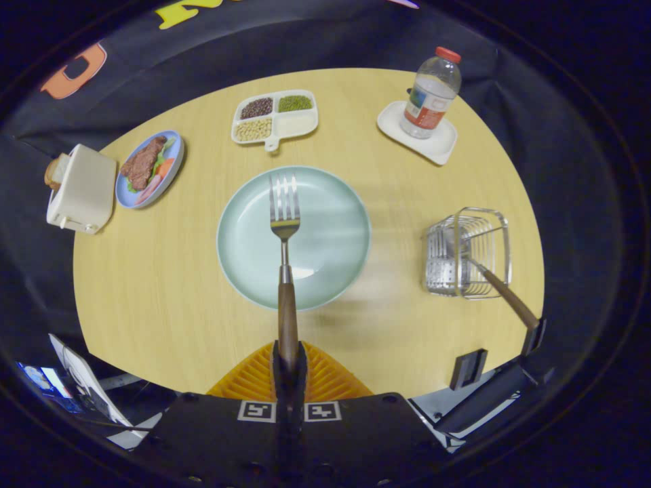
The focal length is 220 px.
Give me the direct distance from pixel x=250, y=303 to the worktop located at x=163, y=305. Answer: Around 16.6 centimetres.
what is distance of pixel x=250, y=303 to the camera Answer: Around 27.2 centimetres.
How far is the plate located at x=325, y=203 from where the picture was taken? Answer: Around 29.2 centimetres.
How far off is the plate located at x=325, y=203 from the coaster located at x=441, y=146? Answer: Around 25.2 centimetres.
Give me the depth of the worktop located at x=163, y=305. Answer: Around 27.2 centimetres.
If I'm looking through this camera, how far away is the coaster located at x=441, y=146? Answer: Around 31.1 centimetres.
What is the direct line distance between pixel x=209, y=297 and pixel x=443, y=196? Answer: Around 39.0 centimetres.
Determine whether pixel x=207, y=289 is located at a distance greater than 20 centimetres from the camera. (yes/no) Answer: Yes.
